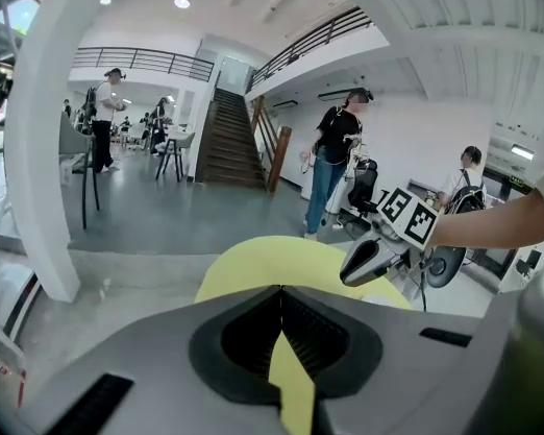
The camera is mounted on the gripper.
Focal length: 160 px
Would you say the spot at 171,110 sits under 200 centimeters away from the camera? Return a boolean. false
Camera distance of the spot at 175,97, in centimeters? 385.8 centimeters
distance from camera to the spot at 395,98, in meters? 1.788 meters
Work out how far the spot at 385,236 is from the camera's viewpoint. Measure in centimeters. 23.2 centimeters
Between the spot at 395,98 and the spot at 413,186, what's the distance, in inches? 62.8 inches
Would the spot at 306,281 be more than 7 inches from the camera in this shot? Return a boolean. true
